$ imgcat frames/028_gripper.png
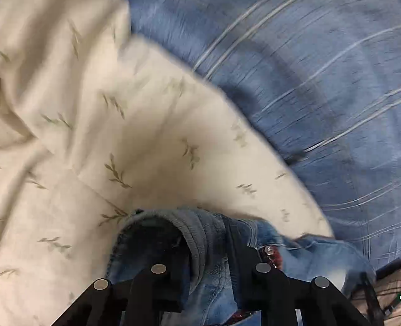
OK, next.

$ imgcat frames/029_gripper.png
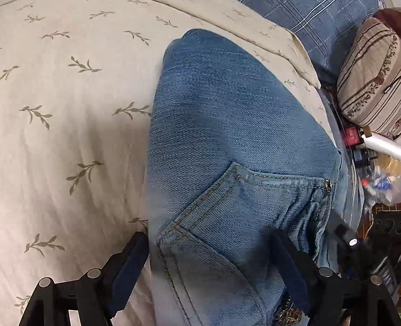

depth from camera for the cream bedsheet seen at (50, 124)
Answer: Estimated at 77 mm.
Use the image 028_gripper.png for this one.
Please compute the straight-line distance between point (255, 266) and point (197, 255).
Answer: Roughly 33 mm.
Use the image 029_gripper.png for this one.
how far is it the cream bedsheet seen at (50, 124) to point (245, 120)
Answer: Straight line: 115 mm.
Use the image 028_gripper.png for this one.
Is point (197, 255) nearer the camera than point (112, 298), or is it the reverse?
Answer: Point (112, 298), I think.
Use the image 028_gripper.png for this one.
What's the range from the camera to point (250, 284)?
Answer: Maybe 66 mm.
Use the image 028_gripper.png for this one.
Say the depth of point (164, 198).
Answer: It's 140 mm away.
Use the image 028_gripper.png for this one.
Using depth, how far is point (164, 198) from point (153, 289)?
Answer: I'd say 82 mm.
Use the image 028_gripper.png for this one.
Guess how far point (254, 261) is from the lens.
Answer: That's 78 mm.
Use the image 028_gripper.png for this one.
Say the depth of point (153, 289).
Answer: It's 61 mm away.
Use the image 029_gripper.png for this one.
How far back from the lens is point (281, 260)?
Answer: Close to 89 mm.
